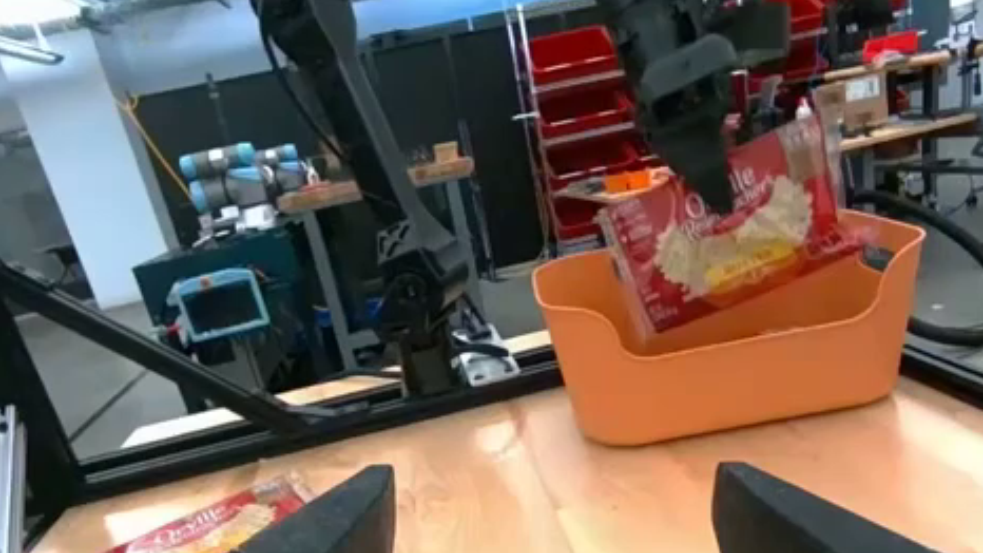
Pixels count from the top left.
In the image, the sideways direction toward the basket located at <794, 355> for the gripper is right.
Horizontal direction the popcorn bag located at <701, 260> must be moved in the image to align with the gripper: left.
The popcorn bag located at <701, 260> is the target; the vertical direction the basket located at <794, 355> needs to travel in the image is up.
